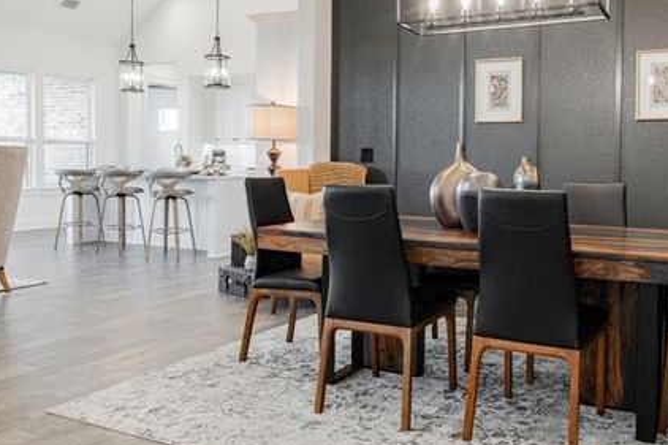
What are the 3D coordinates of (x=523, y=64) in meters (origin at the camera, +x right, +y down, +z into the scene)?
(1.48, -1.23, 4.84)

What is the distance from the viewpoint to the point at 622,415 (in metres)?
2.72

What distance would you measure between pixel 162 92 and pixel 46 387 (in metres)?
7.82

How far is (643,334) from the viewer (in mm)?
2433

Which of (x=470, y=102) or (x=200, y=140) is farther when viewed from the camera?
(x=200, y=140)

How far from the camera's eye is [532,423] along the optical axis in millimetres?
2665

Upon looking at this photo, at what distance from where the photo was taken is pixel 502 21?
334cm

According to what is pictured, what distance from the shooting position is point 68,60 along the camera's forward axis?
1001 cm

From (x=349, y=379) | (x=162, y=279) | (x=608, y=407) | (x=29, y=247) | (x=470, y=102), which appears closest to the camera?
(x=608, y=407)

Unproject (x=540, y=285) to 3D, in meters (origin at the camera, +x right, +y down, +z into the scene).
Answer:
(0.77, 0.23, 2.34)

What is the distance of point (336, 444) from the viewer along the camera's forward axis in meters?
2.57

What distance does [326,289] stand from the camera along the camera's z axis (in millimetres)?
3129

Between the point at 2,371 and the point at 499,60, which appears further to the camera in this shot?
the point at 499,60

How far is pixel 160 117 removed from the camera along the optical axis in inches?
414

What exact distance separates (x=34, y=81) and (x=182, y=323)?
21.8 ft

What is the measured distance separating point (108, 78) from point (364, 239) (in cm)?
890

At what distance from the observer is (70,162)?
33.6 ft

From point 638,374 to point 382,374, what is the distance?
1.33 metres

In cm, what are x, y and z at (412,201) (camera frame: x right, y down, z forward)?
(68, -18, 549)

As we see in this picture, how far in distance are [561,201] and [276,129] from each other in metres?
4.47

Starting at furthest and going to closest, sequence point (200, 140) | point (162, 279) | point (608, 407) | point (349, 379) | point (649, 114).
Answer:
point (200, 140) → point (162, 279) → point (649, 114) → point (349, 379) → point (608, 407)

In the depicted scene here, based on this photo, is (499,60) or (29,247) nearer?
(499,60)

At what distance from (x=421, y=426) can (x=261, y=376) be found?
977 millimetres
